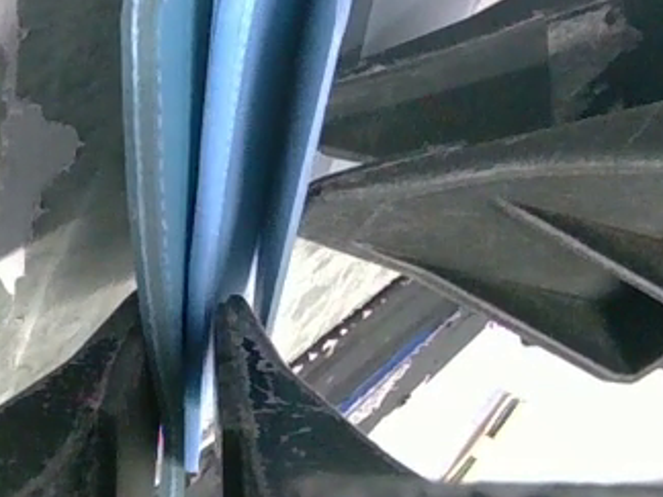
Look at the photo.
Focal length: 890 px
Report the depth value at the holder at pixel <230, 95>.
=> Maybe 10.3 cm.
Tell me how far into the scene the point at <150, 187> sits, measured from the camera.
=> Depth: 10.6 cm.
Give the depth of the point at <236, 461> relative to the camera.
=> 8.2 cm, roughly.
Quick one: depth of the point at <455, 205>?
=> That's 16.1 cm.
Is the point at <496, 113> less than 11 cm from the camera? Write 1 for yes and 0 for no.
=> 0
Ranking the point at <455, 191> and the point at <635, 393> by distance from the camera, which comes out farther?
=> The point at <635, 393>.
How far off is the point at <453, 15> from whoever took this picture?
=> Estimated at 21.9 cm.
